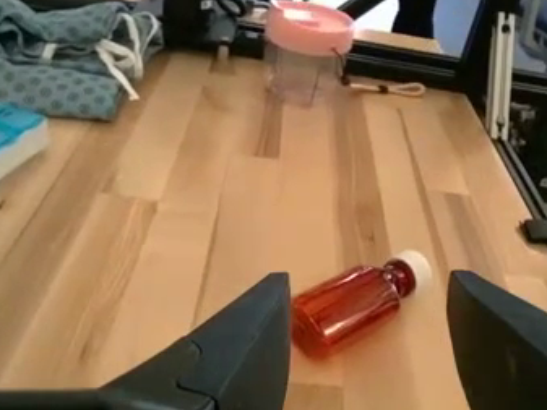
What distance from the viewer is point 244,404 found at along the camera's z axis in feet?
0.221

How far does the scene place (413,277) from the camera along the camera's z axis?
1.133 feet

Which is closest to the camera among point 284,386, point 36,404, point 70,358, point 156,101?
point 36,404

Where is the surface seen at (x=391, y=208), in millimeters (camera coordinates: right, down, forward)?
(102, 3, 444)

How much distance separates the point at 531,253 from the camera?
1.370ft

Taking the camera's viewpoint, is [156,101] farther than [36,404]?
Yes

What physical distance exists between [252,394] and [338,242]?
33.3 centimetres

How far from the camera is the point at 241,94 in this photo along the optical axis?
572 millimetres

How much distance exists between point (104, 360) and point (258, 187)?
19.4cm

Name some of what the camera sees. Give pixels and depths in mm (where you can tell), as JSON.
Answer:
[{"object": "clear jar", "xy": [309, 46]}, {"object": "bottle", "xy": [356, 302], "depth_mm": 315}]

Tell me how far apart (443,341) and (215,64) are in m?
0.425

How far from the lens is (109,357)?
29.8 cm

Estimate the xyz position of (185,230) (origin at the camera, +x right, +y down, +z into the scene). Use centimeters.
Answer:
(-6.2, 1.9, 38.8)

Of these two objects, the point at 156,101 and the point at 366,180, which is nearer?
the point at 366,180

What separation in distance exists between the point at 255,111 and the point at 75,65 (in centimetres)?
17.5

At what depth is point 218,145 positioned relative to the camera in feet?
1.590

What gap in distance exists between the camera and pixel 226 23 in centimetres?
64.9

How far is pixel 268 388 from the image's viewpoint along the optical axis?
0.082 meters
